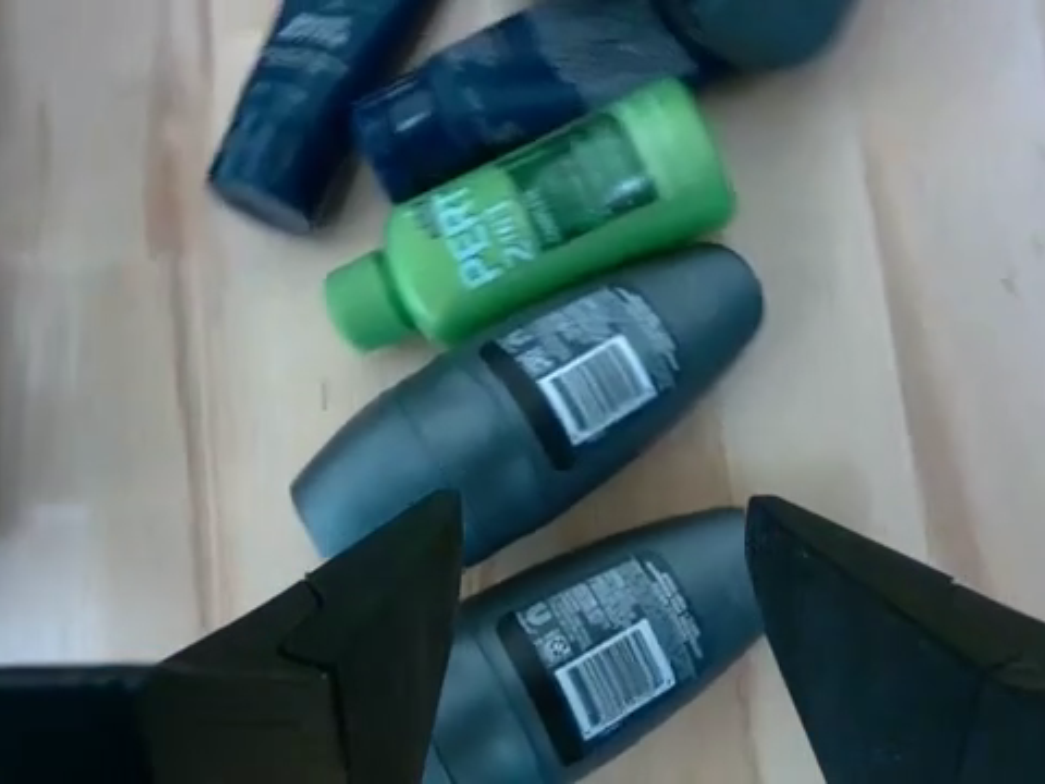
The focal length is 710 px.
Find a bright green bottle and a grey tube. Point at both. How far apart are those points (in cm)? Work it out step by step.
Bright green bottle: pixel (536, 207), depth ≈ 15.7 cm
Grey tube: pixel (599, 652), depth ≈ 14.0 cm
Offset in the image plane ≈ 9.4 cm
Depth offset = 15.7 − 14.0 = 1.7 cm
Total distance = √(offset in the image plane² + depth offset²) = √(9.4² + 1.7²) = 9.6 cm
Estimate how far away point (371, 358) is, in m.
0.19
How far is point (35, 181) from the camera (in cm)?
20.9
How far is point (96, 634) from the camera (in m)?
0.19
